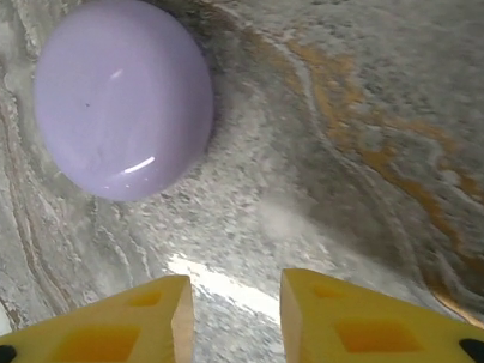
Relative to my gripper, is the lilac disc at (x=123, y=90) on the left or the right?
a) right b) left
b
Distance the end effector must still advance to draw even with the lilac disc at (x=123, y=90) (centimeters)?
2.4 centimeters.
